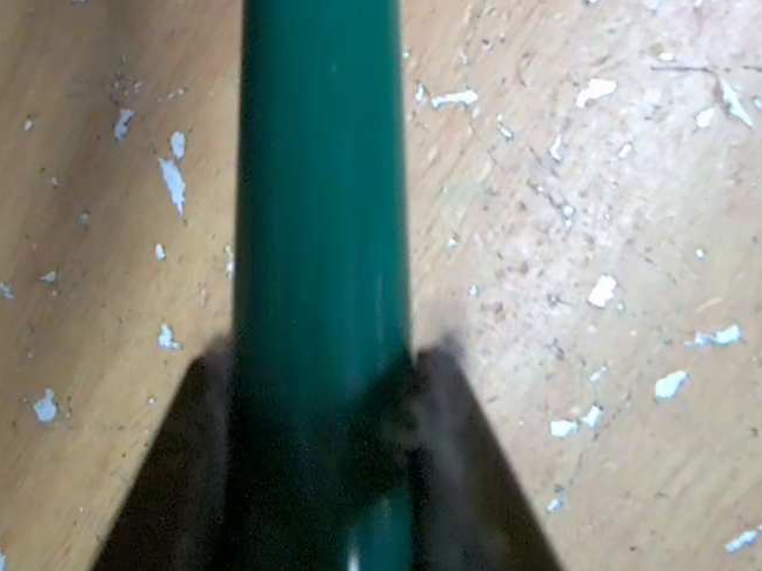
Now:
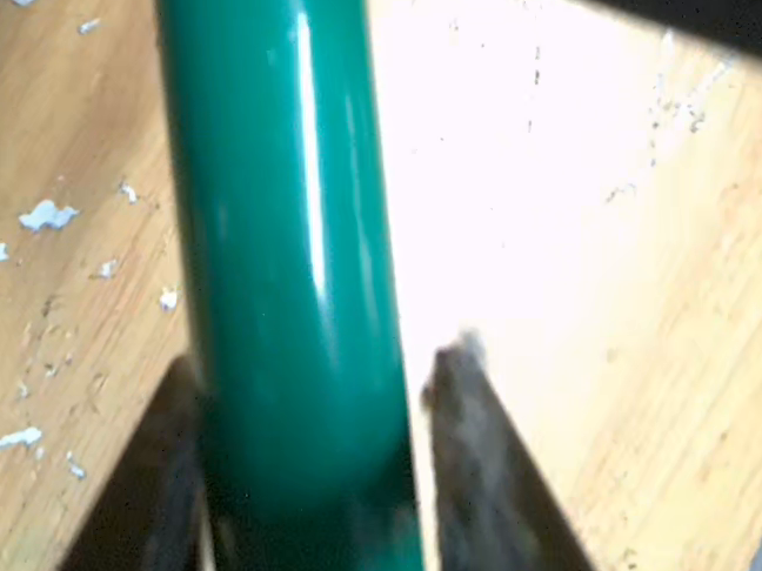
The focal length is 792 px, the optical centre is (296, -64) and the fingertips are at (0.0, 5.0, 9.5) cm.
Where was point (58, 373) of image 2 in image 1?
[493, 48]
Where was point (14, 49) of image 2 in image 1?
out of view
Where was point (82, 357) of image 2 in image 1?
[514, 37]
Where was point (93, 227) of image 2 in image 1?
out of view
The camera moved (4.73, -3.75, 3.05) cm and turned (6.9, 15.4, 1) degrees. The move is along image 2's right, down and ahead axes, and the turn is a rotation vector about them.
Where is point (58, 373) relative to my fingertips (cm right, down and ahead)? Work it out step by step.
Match in image 1: (493, 48)
Lens distortion: small, but non-square pixels can throw off triangulation
Depth by eye ≈ 16.8 cm
Right of the camera ≈ -5.1 cm
Down from the camera ≈ 8.7 cm
Offset = (right, down, depth) − fingertips = (-5.1, 8.7, 16.8) − (0.0, 5.0, 9.5) = (-5.1, 3.7, 7.3) cm
If I closed now, would that point be between the fingertips? no
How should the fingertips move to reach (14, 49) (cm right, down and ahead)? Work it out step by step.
Match in image 1: out of view, so can't triangulate
Depth by eye ≈ 16.5 cm
Right of the camera ≈ -5.9 cm
Down from the camera ≈ 2.2 cm
Offset = (right, down, depth) − fingertips = (-5.9, 2.2, 16.5) − (0.0, 5.0, 9.5) = (-5.9, -2.8, 7.0) cm
If I closed now, would that point be between the fingertips? no
